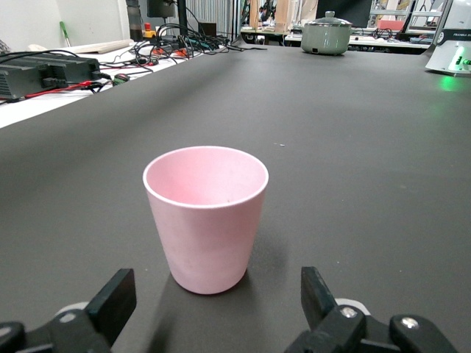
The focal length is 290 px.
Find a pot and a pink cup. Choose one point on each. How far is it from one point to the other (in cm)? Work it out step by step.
Pot: pixel (326, 34), depth ≈ 139.0 cm
Pink cup: pixel (204, 189), depth ≈ 21.9 cm
Offset in the image plane ≈ 85.3 cm
Depth offset = 139.0 − 21.9 = 117.1 cm
Total distance = √(offset in the image plane² + depth offset²) = √(85.3² + 117.1²) = 144.9 cm
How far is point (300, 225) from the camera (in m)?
0.263
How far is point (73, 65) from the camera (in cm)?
67.1
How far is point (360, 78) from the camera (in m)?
0.923
